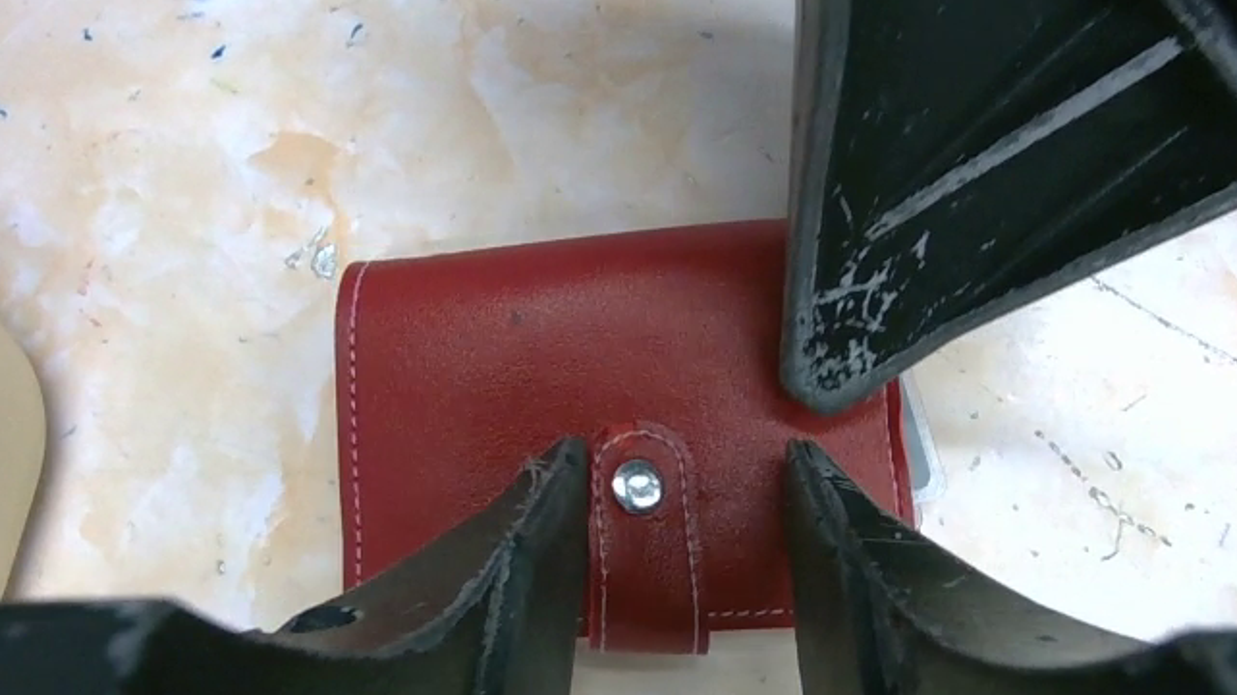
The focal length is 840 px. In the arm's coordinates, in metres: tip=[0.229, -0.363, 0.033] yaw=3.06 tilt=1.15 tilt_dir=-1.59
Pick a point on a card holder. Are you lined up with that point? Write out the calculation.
Card holder: pixel (510, 356)
Going straight down, the gripper lands at: (685, 463)
Error right in the picture ≈ -0.032 m
Error up in the picture ≈ 0.019 m
Picture right, in the arm's axes = (cos(yaw), sin(yaw)) = (cos(3.06), sin(3.06)) = (-0.997, 0.082)
Picture up, in the arm's axes = (-sin(yaw), cos(yaw)) = (-0.082, -0.997)
Move = error right × picture right + error up × picture up = -0.032 × (-0.997, 0.082) + 0.019 × (-0.082, -0.997) = (0.030, -0.022) m
Target = tip + move = (0.229, -0.363) + (0.030, -0.022) = (0.259, -0.385) m
Distance to move = √(0.030² + (-0.022)²) = 0.037 m
Lined up (within 0.02 m)? 0.037 ≥ 0.02, so no
